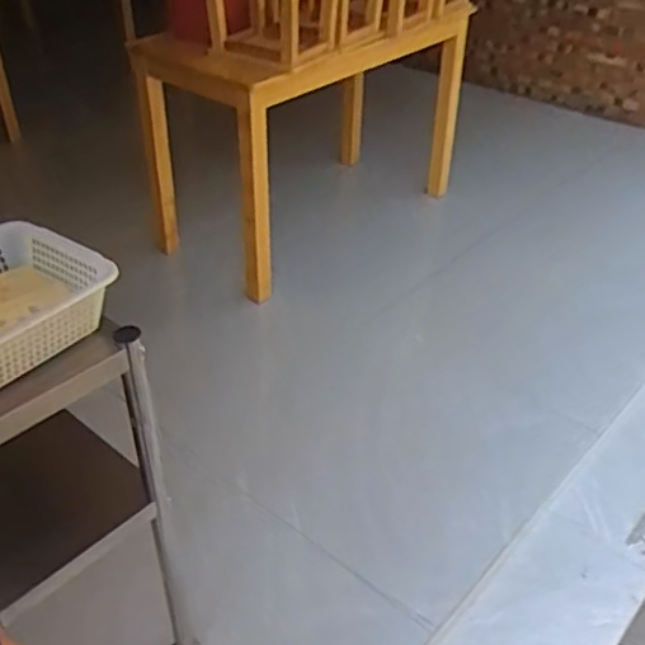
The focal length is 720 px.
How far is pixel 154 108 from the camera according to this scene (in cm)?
246.6

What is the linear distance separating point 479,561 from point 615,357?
3.566 ft

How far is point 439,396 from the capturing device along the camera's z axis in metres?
2.400

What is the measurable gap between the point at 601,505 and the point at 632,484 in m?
0.141

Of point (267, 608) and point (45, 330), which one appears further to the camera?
point (267, 608)

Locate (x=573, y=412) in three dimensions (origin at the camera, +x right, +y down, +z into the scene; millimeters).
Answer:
(778, 281, 2260)

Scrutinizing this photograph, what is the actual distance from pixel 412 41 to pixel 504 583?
6.401 feet

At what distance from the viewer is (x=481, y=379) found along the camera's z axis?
8.040 feet

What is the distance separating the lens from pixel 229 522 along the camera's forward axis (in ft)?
6.485

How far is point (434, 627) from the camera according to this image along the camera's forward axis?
1.628 metres

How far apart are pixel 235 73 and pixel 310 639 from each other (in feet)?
5.529

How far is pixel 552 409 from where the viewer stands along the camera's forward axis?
228.3 cm

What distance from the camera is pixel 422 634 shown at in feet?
5.322

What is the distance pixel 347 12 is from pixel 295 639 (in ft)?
6.550

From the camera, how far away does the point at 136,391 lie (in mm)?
1034

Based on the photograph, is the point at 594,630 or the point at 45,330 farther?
the point at 594,630

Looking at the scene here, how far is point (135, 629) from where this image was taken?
4.964 feet

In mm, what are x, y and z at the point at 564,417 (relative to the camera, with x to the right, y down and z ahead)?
(746, 295, 2243)

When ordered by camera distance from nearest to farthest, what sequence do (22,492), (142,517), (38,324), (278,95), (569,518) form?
(38,324)
(142,517)
(22,492)
(569,518)
(278,95)

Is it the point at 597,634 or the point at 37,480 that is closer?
the point at 37,480

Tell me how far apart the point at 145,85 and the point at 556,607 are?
204.6cm

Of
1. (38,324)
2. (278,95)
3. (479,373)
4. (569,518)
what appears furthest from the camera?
(479,373)

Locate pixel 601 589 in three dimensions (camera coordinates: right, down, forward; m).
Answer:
(0.691, 0.665, 1.782)
